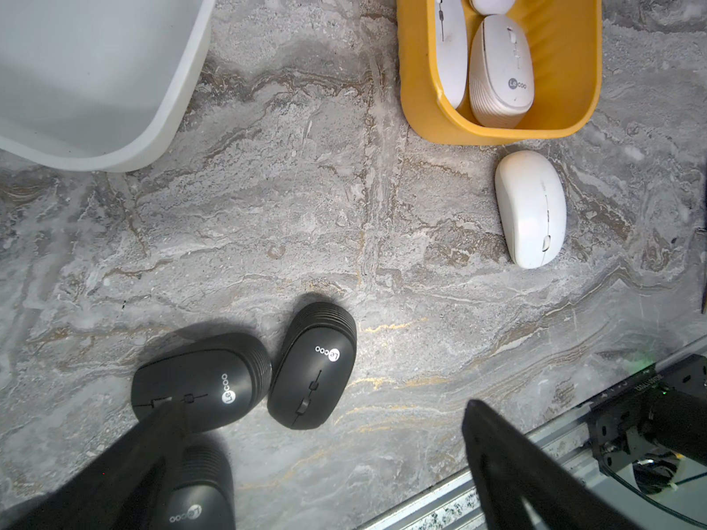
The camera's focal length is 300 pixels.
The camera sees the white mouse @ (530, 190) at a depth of 27.6 cm.
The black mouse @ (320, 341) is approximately 5.6 cm in width.
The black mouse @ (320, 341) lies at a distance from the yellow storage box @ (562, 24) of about 32.9 cm.
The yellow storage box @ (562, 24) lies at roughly 25.9 cm from the camera.
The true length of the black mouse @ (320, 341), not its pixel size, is 9.8 cm.
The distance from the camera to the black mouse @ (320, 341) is 22.5 cm.
